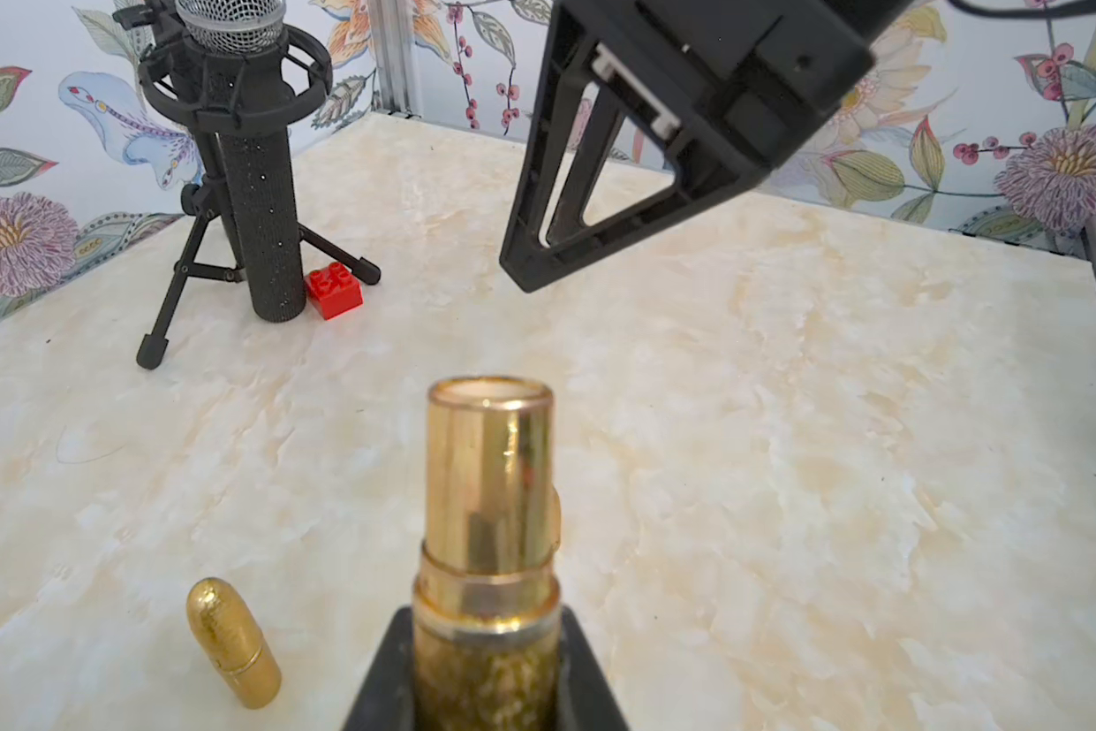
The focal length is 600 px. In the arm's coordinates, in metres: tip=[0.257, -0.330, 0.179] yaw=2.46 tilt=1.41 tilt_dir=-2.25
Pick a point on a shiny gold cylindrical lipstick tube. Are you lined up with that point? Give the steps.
Shiny gold cylindrical lipstick tube: pixel (487, 617)
Going straight down, the gripper lands at: (487, 641)
Offset right in the image ≈ 0.001 m
Offset up in the image ≈ -0.009 m, ignoring height (the point only appears above the landing spot because of the viewpoint)
Image right, in the arm's axes = (cos(yaw), sin(yaw)) = (cos(2.46), sin(2.46)) = (-0.777, 0.630)
Image up, in the arm's axes = (-sin(yaw), cos(yaw)) = (-0.630, -0.777)
Move = offset right × image right + offset up × image up = 0.001 × (-0.777, 0.630) + (-0.009) × (-0.630, -0.777) = (0.005, 0.008) m
Goal = tip + move = (0.257, -0.330) + (0.005, 0.008) = (0.262, -0.322) m
Distance to move = √(0.005² + 0.008²) = 0.009 m
Lined up (within 0.02 m)? 0.009 < 0.02, so yes
